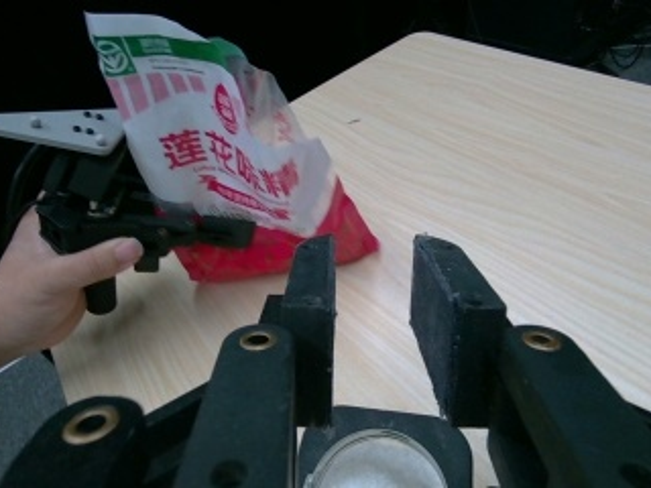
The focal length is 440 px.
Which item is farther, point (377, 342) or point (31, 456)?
point (377, 342)

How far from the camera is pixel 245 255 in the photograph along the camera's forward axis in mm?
348

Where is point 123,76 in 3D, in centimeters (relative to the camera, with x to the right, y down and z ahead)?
(-10.4, -8.6, 22.9)

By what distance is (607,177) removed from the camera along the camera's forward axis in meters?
0.367

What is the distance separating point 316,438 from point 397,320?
14.2cm

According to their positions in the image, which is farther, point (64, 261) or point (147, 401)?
point (147, 401)

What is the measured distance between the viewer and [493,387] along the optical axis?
7.6 cm

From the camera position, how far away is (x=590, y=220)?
1.118 ft

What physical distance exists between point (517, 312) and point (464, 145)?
199 mm

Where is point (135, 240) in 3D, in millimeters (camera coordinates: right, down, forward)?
(-125, -2, 294)

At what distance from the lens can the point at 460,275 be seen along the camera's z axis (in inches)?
3.33

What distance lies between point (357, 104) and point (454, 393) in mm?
499

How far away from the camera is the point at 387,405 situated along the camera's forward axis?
0.920 ft

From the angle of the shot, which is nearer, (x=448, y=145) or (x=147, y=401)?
(x=147, y=401)

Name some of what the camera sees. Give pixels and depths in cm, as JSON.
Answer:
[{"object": "bag", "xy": [212, 131], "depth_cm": 25.8}]

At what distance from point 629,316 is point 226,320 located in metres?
0.289

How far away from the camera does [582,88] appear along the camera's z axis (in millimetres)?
459

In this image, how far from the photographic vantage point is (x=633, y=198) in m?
0.346
